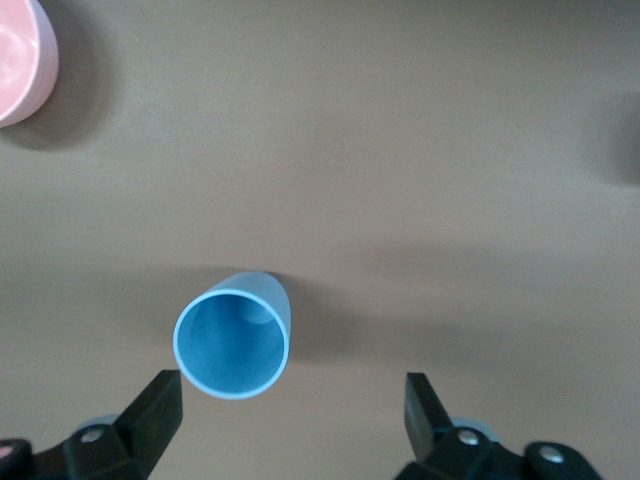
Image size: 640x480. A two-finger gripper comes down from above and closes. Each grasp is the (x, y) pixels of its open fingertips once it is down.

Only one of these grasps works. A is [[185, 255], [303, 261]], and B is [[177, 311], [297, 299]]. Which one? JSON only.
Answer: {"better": "B", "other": "slips"}

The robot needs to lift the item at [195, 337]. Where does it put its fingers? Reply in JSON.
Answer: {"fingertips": [[185, 302], [292, 358]]}

